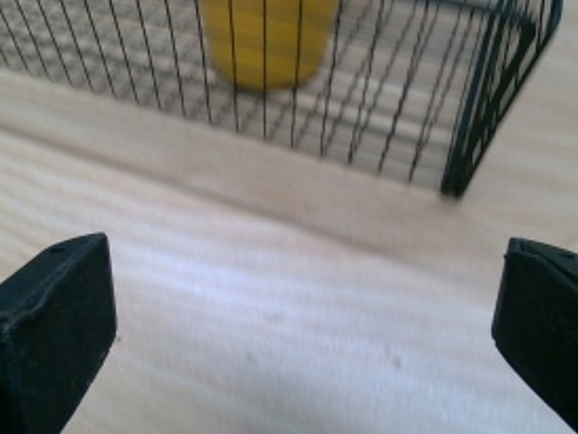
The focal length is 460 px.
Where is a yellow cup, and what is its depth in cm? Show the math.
Position in the image: (268, 30)
Endpoints: (207, 41), (328, 41)
Apparent size = 328 − 207 = 121 px
Real size ≈ 5.7 cm
Distance from the camera = focal length × real size ÷ apparent size = 460 × 5.7 ÷ 121 = 21.7 cm
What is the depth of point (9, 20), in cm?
26.8
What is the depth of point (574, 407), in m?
0.070
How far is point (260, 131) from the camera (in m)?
0.211
